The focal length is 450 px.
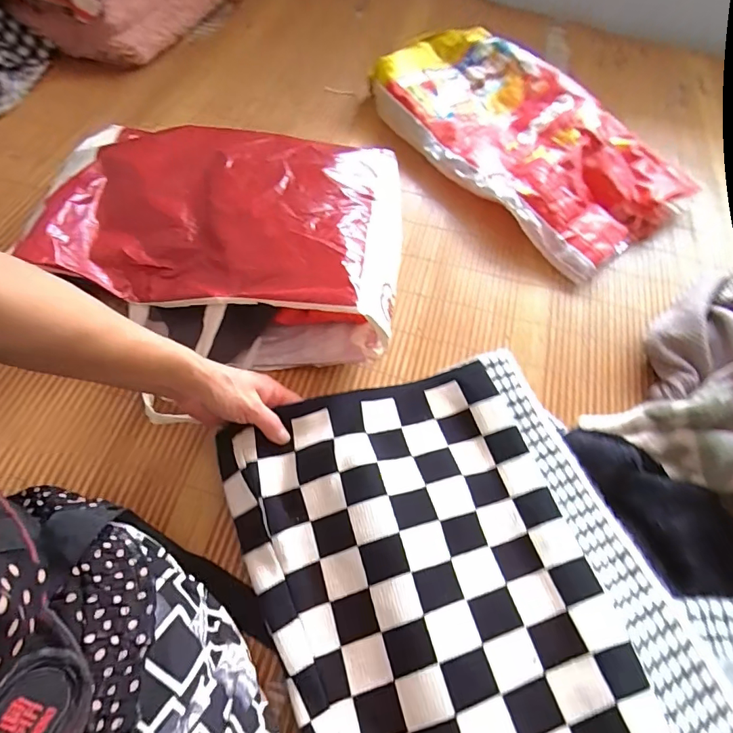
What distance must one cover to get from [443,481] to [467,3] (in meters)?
1.12

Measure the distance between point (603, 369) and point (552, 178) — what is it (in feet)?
0.91

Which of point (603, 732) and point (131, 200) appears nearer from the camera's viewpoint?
point (603, 732)

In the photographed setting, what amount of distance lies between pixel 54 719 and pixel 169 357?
234 mm

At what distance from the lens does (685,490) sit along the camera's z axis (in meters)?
0.45

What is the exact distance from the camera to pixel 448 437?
1.524ft

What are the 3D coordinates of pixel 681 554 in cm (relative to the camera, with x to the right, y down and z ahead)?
(30.3, 18.1, 43.7)

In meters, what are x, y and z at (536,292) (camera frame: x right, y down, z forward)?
(0.231, -0.101, 0.615)

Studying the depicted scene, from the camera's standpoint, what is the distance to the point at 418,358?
55.6 cm

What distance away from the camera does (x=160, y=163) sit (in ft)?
1.79

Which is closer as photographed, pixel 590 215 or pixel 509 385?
pixel 509 385

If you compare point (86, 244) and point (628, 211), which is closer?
point (86, 244)

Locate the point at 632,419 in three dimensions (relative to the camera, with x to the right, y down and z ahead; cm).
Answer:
(29.6, 5.9, 50.4)

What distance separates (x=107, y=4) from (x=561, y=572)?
3.406 feet

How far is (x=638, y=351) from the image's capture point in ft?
1.87

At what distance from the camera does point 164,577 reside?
0.33 m

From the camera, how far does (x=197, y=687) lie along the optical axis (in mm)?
301

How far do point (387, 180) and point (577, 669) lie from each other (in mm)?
554

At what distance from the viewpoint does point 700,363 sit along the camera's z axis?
519 mm

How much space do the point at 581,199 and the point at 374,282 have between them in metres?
0.37

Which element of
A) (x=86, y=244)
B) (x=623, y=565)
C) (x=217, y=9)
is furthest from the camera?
(x=217, y=9)

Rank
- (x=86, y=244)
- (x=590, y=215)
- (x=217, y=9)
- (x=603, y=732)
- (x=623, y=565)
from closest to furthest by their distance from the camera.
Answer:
(x=603, y=732)
(x=623, y=565)
(x=86, y=244)
(x=590, y=215)
(x=217, y=9)

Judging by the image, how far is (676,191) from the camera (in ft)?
2.21
